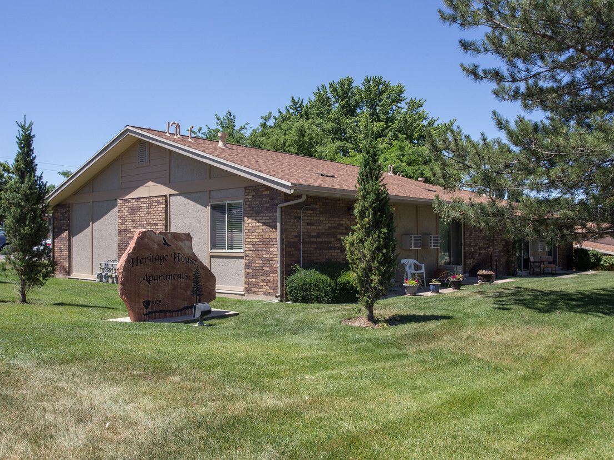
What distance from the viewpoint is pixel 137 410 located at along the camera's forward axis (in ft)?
14.3

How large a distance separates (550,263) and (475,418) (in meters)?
19.9

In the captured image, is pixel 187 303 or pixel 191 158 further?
pixel 191 158

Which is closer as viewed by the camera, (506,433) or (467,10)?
(506,433)

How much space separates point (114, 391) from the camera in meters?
4.79

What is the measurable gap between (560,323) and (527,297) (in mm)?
3497

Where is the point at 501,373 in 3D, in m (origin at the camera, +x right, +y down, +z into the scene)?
(2.52, 1.86, 6.29)

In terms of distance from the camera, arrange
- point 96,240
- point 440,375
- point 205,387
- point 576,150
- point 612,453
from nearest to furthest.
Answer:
point 612,453, point 205,387, point 440,375, point 576,150, point 96,240

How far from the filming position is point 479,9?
35.5 feet

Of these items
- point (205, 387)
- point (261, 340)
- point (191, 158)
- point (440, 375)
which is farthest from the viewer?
point (191, 158)

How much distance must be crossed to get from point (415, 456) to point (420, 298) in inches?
346

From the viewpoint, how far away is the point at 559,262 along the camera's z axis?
24105 millimetres

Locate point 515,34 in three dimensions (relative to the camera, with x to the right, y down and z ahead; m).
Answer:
(4.57, -4.28, 10.63)

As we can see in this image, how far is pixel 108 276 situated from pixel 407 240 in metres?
9.97

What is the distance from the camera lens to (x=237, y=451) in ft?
12.3

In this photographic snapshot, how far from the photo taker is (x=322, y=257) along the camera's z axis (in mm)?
12952

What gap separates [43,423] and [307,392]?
96.4 inches

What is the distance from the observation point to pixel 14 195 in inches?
413

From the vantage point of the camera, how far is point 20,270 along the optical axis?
10.5m

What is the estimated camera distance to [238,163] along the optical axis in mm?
12632

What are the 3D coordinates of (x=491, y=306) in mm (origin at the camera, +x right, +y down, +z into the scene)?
(4290, 1774, 11311)

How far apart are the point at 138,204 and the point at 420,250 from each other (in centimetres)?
941

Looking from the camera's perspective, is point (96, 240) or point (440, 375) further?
point (96, 240)
